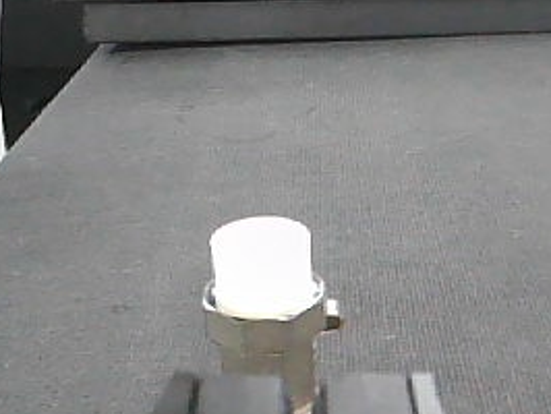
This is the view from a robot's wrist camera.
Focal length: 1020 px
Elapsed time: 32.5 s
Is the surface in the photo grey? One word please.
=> Yes
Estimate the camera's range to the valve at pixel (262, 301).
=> 0.313 metres
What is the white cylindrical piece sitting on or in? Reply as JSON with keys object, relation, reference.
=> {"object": "white cylindrical piece", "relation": "in", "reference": "top of the metal fitting"}
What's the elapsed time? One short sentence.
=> The elapsed time is 32.5 s.
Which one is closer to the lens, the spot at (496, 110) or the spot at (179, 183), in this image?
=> the spot at (179, 183)
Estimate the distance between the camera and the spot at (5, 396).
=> 0.420 metres
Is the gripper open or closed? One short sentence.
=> The gripper looks partly open, with a gap between its two fingers.
